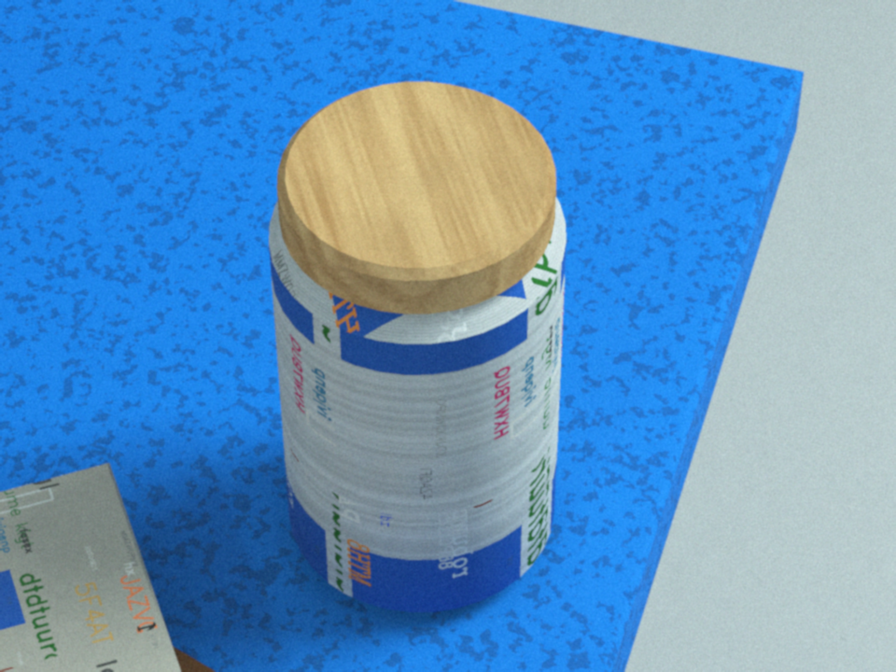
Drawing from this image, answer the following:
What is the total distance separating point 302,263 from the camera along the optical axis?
2.029 feet

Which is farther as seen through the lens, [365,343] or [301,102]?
[301,102]

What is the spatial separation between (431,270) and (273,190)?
0.204m

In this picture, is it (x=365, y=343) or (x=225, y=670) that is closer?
(x=365, y=343)

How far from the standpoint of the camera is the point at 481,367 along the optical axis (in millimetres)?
626

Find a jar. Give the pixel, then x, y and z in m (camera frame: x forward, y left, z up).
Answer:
(419, 343), at (0.615, 0.006, -0.002)

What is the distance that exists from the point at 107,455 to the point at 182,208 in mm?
93

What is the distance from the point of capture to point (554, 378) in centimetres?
66.1

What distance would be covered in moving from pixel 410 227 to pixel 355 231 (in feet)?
0.040

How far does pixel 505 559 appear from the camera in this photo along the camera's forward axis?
68.8 cm

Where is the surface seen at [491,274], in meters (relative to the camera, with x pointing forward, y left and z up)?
(0.609, -0.010, 0.014)

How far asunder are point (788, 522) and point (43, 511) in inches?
33.21

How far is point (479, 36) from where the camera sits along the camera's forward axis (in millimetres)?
844

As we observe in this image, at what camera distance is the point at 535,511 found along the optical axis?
27.01 inches

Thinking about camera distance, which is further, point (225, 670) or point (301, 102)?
point (301, 102)

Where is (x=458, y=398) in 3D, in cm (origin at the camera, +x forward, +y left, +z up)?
(63.2, -0.2, -1.4)

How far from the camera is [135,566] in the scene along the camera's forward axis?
672mm

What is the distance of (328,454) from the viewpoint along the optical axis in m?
0.657
